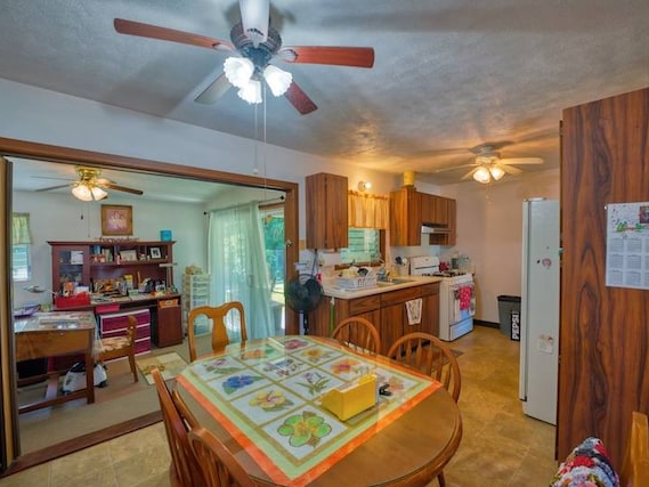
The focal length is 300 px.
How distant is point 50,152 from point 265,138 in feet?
5.08

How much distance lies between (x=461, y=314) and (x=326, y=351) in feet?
10.2

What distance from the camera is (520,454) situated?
1.94 meters

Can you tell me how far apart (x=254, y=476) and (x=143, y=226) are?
5.05 m

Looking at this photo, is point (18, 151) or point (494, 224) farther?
point (494, 224)

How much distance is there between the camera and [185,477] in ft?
3.81

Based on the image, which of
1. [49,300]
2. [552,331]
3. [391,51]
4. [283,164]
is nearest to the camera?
[391,51]

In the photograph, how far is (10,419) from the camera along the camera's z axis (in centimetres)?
203

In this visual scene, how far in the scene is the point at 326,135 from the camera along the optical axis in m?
2.79

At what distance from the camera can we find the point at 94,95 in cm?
209

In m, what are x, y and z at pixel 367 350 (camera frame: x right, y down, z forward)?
(0.29, 0.71, 1.96)

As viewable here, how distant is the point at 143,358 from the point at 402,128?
4173 mm

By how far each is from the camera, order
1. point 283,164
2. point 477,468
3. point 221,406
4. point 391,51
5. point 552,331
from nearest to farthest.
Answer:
1. point 221,406
2. point 391,51
3. point 477,468
4. point 552,331
5. point 283,164

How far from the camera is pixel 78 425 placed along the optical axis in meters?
2.51

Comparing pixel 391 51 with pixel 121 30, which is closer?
pixel 121 30

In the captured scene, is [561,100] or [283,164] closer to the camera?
[561,100]

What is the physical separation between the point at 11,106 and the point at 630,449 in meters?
3.24

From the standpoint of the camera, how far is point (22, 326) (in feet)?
9.26

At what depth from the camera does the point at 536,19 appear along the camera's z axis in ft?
4.23

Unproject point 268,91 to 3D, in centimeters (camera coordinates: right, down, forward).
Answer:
(-37, -102, 203)

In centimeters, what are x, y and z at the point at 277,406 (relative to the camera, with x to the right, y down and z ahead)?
(-19, 69, 128)

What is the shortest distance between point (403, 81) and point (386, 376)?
1.73 metres

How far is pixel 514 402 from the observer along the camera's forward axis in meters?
2.55
